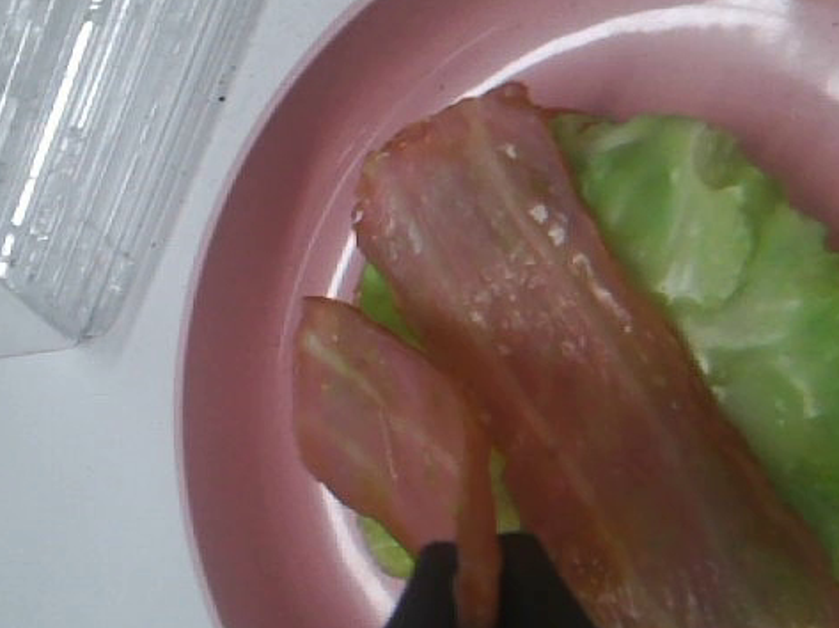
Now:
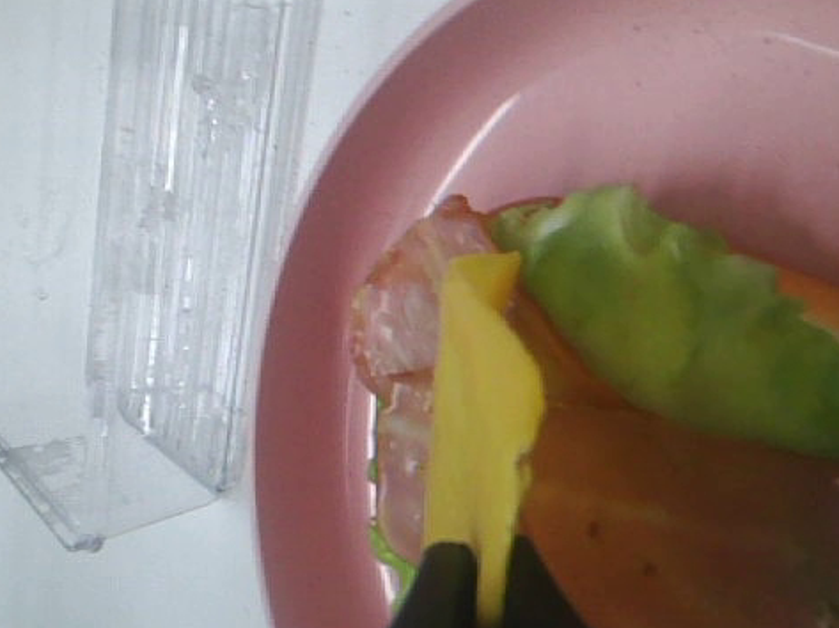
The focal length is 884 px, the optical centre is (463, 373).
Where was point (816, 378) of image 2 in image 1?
out of view
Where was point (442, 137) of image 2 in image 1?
[481, 24]
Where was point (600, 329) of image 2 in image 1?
[652, 248]
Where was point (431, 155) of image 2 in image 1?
[463, 39]
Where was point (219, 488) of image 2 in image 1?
[82, 334]
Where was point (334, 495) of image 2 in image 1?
[263, 360]
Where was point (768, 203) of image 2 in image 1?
[799, 171]
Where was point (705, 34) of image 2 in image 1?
[786, 4]
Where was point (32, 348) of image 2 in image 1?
out of view
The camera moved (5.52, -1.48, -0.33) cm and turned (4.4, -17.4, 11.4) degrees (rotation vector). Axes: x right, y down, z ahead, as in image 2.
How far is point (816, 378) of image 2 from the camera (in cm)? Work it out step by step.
Match in image 1: out of view, so can't triangulate
Depth: about 13.0 cm
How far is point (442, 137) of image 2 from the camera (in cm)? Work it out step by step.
Match in image 1: (481, 24)
Lens distortion: small
Without the rotation = (481, 24) rotated by (-4.4, 17.4, -11.4) degrees = (688, 64)
Parallax in x = 688 - 442 = 246 px
Pixels from centre = 688 - 463 = 225 px
Depth = (focal length * move right - pixels from centre * move ahead) / parallax = (884 * 5.52 - 225 * (-0.33)) / 246 = (4879.68 - (-74.25)) / 246 = 4953.93 / 246 = 20.1 cm
